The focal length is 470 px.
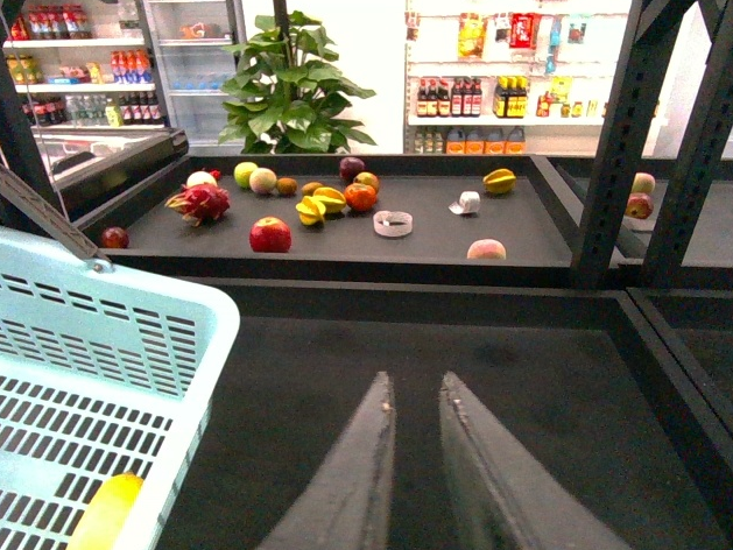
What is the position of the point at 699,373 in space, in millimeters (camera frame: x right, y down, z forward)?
(453, 134, 622)

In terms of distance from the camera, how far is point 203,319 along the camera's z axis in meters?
0.42

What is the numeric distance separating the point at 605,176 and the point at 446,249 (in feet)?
1.37

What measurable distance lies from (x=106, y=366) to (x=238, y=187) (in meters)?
1.06

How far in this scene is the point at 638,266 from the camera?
86.8 centimetres

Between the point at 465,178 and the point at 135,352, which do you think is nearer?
the point at 135,352

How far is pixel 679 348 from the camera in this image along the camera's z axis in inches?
26.20

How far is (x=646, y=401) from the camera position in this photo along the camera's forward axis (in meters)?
0.66

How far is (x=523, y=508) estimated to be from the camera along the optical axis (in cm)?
6.2

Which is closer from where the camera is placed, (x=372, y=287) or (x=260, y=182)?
(x=372, y=287)

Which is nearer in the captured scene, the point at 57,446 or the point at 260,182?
the point at 57,446

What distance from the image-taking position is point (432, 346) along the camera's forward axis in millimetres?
783

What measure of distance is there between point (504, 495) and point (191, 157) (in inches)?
67.31

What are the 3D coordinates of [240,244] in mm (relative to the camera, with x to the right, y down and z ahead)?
(-307, -75, 1132)

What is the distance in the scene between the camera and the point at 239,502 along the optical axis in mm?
525

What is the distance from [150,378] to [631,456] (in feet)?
1.96

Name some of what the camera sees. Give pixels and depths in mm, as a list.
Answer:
- black frame post (612, 134): 679 mm
- basket (134, 343): 464 mm

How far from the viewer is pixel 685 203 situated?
0.74 m
